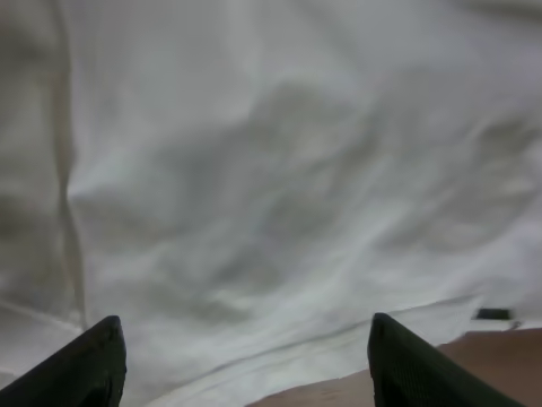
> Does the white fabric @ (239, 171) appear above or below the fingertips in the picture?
The white fabric @ (239, 171) appears above the fingertips in the picture.
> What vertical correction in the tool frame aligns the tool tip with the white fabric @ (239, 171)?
You'd move 0.02 meters up.
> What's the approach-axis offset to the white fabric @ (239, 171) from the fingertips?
The white fabric @ (239, 171) is 0.06 meters ahead.
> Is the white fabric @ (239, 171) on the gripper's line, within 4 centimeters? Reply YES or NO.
YES
